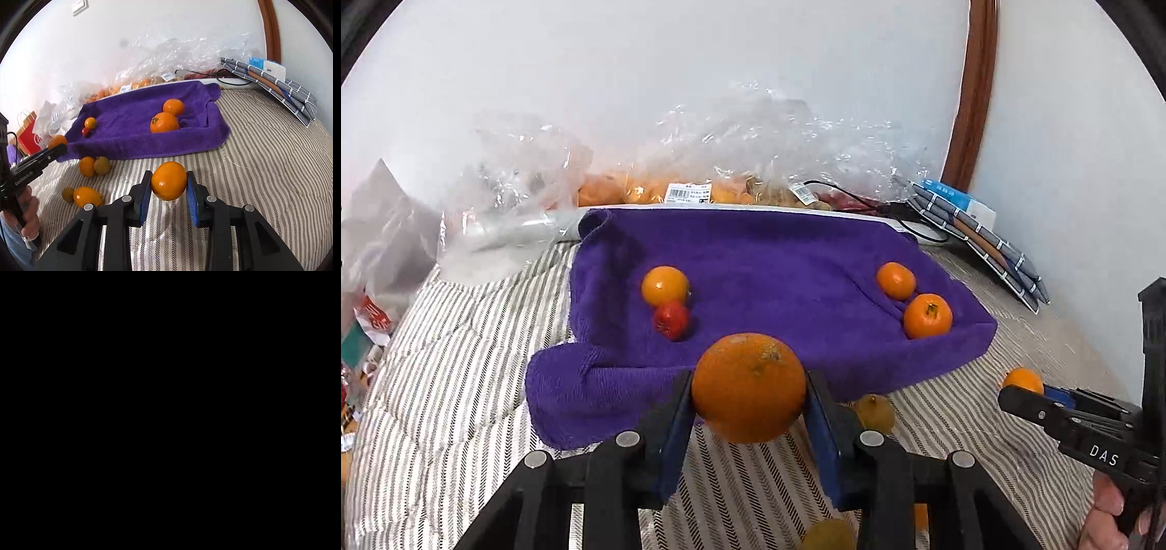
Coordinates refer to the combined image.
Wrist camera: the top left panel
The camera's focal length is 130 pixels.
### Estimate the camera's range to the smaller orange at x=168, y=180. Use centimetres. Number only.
10

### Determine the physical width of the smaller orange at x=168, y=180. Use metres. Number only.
0.03

